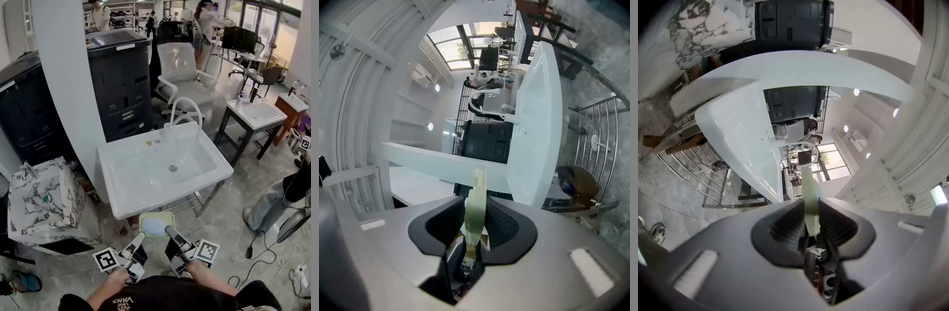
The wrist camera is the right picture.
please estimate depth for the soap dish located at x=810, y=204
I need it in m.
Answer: 0.105m.
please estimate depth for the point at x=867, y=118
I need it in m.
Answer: 4.223m.
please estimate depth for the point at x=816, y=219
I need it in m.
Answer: 0.105m.
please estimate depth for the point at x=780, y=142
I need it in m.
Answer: 0.697m.
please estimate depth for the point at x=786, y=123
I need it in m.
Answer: 1.409m.
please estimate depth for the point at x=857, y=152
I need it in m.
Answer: 5.273m.
